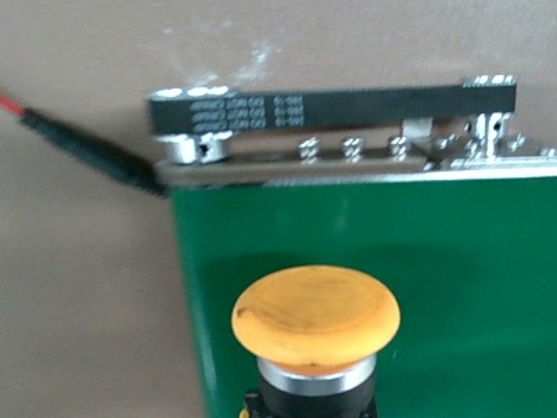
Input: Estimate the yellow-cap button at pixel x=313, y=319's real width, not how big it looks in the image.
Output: 4 centimeters.
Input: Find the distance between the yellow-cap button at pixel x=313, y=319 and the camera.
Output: 12 centimeters.
